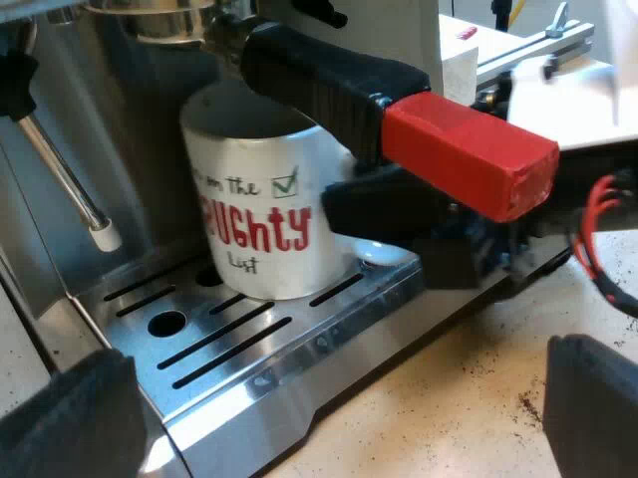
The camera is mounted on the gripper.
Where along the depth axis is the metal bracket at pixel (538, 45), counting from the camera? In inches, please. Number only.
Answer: 25.2
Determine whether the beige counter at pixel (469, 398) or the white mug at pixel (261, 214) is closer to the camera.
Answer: white mug
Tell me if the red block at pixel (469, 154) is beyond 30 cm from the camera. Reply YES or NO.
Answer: NO
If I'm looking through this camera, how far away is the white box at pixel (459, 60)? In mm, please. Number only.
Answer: 501
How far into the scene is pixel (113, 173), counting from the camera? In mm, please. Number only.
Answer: 306
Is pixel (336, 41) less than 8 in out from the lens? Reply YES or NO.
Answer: NO
